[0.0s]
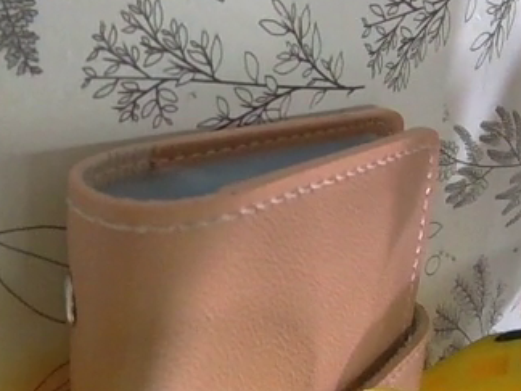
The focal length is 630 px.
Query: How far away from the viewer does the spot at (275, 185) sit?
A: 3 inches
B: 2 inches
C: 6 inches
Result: A
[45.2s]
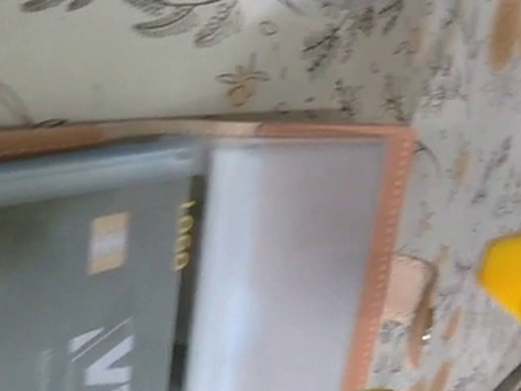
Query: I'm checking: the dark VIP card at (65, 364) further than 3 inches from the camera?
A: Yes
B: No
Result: A
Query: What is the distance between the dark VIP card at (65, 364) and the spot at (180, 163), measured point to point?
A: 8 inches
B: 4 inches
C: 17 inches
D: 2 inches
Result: D
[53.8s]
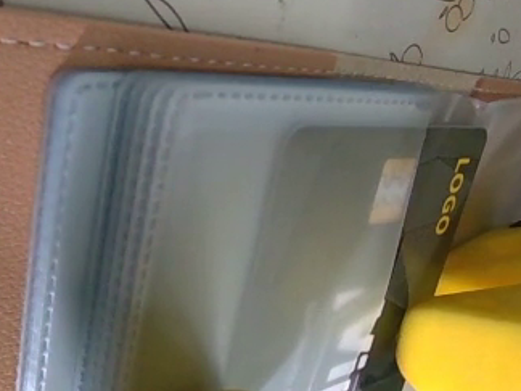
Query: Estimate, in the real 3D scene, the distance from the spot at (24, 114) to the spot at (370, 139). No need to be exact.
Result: 2 inches
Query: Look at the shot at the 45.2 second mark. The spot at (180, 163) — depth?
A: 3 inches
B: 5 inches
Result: B
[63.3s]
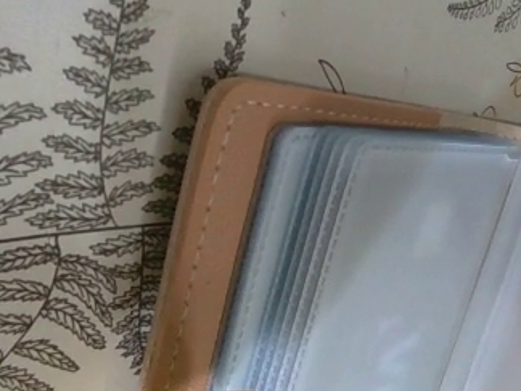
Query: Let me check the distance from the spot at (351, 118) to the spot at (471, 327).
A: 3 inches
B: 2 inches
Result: A
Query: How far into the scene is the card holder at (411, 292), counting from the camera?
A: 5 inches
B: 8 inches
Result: A
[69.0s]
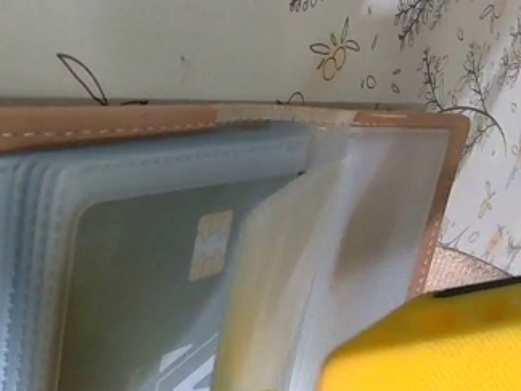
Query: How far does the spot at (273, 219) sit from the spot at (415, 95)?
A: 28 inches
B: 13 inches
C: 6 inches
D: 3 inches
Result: D
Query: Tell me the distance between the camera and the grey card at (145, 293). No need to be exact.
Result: 4 inches
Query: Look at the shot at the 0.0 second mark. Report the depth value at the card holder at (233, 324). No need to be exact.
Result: 3 inches
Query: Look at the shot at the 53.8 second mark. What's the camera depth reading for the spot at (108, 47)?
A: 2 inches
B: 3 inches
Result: B
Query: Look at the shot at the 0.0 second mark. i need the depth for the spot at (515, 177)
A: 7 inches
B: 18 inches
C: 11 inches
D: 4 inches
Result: A
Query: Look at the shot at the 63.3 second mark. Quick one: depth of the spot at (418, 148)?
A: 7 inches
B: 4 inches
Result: B
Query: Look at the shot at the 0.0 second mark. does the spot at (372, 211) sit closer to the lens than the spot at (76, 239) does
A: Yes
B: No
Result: B
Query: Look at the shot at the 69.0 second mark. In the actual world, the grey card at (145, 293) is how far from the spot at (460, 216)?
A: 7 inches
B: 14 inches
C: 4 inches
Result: A
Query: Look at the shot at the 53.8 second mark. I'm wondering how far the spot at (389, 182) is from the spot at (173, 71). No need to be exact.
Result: 2 inches
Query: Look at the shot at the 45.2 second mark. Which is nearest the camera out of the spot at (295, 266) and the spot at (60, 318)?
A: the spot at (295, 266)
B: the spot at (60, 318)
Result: B
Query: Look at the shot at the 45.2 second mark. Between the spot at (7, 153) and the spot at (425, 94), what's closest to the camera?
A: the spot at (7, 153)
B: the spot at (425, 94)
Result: A
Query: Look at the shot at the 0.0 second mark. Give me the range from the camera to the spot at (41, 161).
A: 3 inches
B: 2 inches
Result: A
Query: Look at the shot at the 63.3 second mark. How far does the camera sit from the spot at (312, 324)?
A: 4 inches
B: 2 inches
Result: A
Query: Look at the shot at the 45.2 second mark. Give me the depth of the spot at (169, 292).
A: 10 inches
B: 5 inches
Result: B
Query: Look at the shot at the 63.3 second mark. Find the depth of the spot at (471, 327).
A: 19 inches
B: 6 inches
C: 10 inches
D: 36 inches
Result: B
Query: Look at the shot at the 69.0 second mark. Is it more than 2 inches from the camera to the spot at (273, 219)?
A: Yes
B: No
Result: A
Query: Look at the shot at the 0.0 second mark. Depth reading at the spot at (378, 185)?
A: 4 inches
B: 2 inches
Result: A
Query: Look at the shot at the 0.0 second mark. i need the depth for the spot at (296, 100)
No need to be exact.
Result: 4 inches
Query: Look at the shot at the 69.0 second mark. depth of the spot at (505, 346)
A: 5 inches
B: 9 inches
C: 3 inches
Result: A
